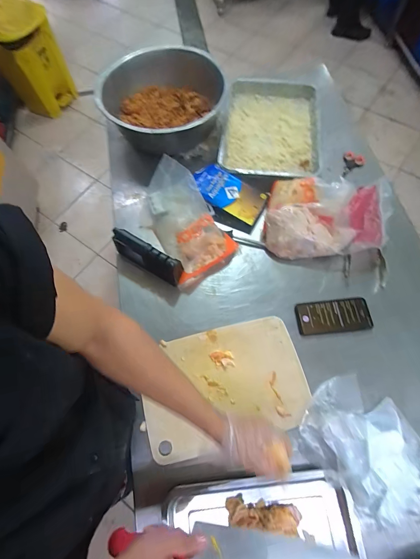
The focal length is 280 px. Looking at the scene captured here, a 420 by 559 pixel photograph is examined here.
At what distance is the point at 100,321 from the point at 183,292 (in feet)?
1.117

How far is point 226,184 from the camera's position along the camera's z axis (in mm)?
765

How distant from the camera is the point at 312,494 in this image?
0.532 metres

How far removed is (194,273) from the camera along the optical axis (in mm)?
692

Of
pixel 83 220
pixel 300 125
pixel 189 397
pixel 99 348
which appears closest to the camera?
pixel 99 348

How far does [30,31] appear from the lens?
1679mm

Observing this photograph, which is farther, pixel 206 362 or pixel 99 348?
pixel 206 362

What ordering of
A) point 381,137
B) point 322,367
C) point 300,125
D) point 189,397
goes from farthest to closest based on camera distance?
point 381,137
point 300,125
point 322,367
point 189,397

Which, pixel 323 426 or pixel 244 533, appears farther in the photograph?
pixel 323 426

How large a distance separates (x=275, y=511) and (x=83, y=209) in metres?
1.738

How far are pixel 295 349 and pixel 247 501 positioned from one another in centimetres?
30.8

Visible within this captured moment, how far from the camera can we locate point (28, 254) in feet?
0.803

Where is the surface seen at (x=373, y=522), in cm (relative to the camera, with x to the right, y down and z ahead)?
(30.4, 45.5, 53.1)

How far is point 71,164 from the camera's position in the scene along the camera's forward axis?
1877 mm

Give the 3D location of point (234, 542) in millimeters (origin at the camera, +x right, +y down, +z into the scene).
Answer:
(35, 373, 398)

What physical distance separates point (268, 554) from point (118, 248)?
654 millimetres

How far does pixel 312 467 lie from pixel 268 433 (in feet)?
0.591

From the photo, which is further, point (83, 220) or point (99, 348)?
point (83, 220)

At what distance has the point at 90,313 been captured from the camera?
35.0cm

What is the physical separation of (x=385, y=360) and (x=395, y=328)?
7.6 cm

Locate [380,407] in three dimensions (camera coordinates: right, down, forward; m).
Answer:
(0.357, 0.268, 0.594)

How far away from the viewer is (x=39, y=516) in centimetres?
24.8

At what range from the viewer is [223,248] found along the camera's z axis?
0.723 metres
